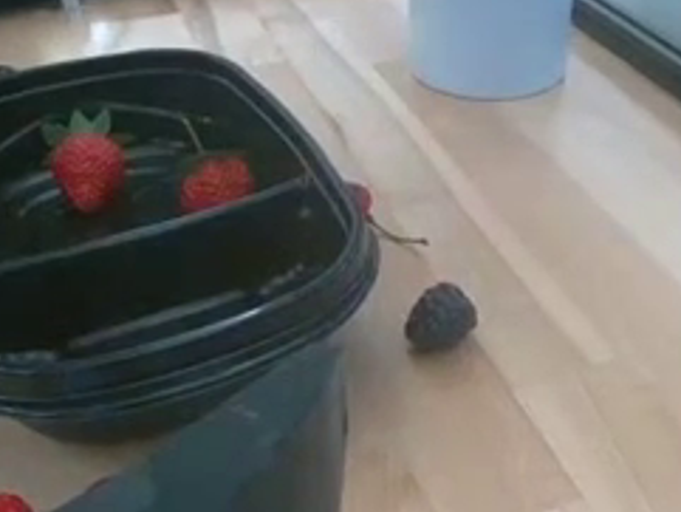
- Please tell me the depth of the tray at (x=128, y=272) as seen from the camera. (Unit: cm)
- 36.2 cm
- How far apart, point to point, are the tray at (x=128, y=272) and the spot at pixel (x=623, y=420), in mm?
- 193 mm
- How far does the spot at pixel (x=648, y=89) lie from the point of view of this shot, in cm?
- 53.0 cm
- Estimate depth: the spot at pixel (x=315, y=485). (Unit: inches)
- 3.7 in
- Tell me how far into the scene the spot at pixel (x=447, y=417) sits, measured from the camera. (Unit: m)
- 0.324 m
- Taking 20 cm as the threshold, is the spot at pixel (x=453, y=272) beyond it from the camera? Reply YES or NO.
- YES
